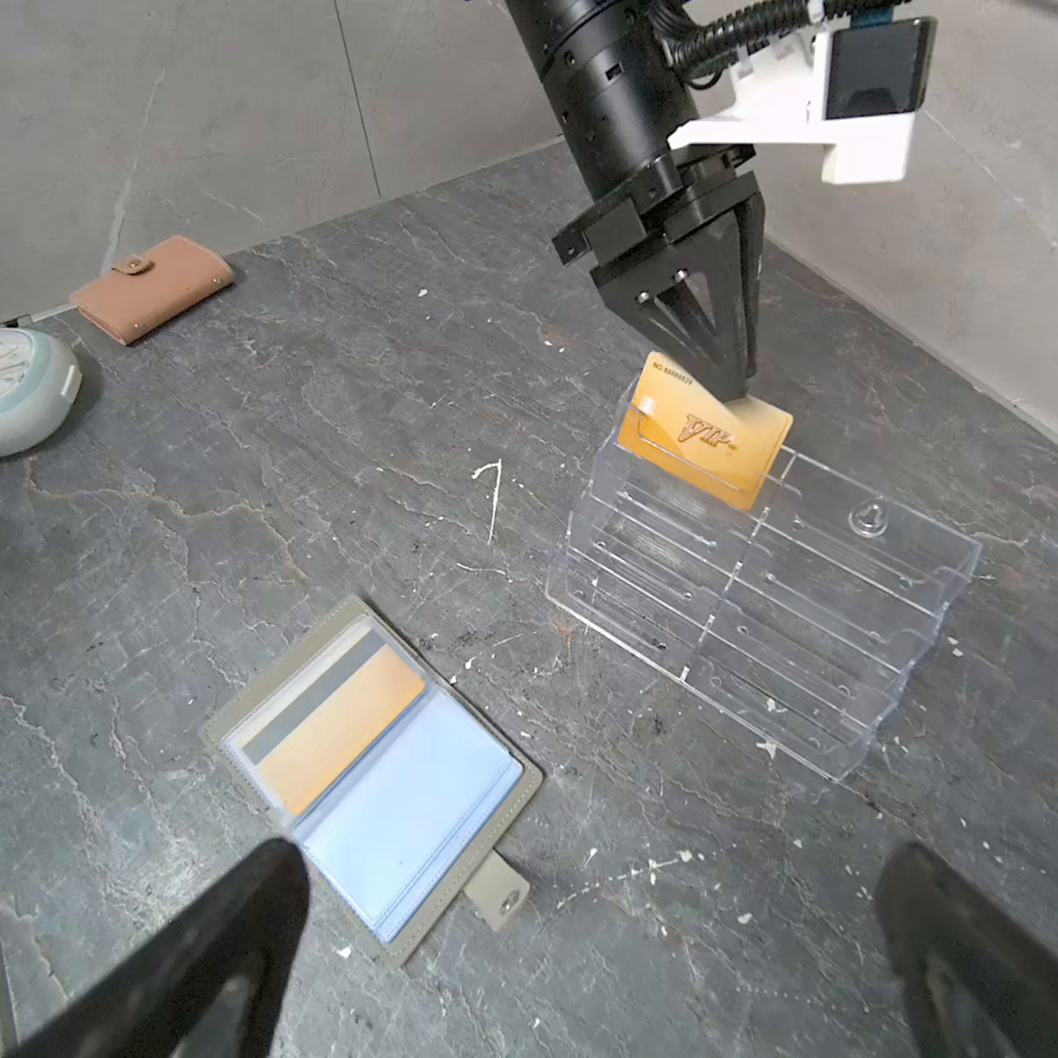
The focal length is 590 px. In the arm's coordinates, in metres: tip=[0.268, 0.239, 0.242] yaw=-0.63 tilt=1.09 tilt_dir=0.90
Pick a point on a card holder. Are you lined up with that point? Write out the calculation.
Card holder: at (446, 805)
Where the gripper would land, going straight down: (570, 951)
Offset right in the picture ≈ -0.066 m
Offset up in the picture ≈ 0.058 m
Picture right, in the arm's axes = (cos(yaw), sin(yaw)) = (cos(-0.63), sin(-0.63)) = (0.808, -0.589)
Picture up, in the arm's axes = (-sin(yaw), cos(yaw)) = (0.589, 0.808)
Move = offset right × picture right + offset up × picture up = -0.066 × (0.808, -0.589) + 0.058 × (0.589, 0.808) = (-0.019, 0.086) m
Goal = tip + move = (0.268, 0.239) + (-0.019, 0.086) = (0.249, 0.325) m
Distance to move = √((-0.019)² + 0.086²) = 0.088 m
Lined up (within 0.02 m)? 0.088 ≥ 0.02, so no
